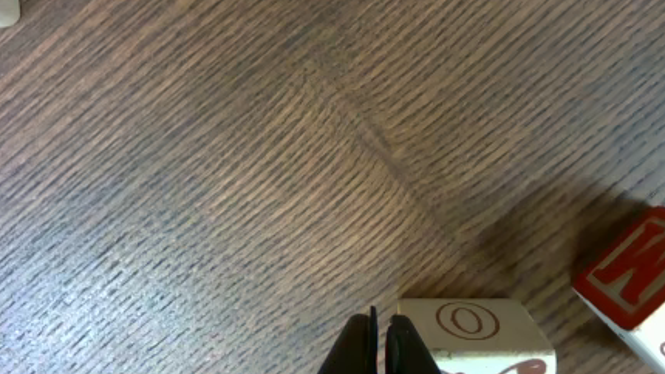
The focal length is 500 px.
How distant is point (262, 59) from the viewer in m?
0.12

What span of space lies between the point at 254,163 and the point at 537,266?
0.08 meters

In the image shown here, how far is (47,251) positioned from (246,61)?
0.07 m

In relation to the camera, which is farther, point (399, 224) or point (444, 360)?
point (399, 224)

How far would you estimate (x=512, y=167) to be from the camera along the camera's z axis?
122mm

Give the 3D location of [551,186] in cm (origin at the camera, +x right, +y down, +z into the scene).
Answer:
(5.5, 0.0, 12.2)

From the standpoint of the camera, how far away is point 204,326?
0.442 feet

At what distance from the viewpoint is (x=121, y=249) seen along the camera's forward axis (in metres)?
0.13

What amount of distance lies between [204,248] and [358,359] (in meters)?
0.07

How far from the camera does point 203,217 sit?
0.13m

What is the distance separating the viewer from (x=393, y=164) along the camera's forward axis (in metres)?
0.12

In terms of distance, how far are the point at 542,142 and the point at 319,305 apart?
7.0 centimetres

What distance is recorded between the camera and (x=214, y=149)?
5.02 inches

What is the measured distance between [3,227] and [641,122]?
16.3 centimetres

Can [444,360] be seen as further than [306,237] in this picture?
No

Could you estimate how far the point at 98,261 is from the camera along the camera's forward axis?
13.4cm

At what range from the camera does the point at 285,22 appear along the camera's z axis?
0.397 ft

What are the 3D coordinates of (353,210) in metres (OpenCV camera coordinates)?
(0.006, 0.006, 0.127)

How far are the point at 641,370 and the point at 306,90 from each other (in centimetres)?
11.3

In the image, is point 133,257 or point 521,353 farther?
point 133,257

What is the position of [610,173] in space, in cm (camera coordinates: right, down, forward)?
(7.0, -0.3, 12.0)
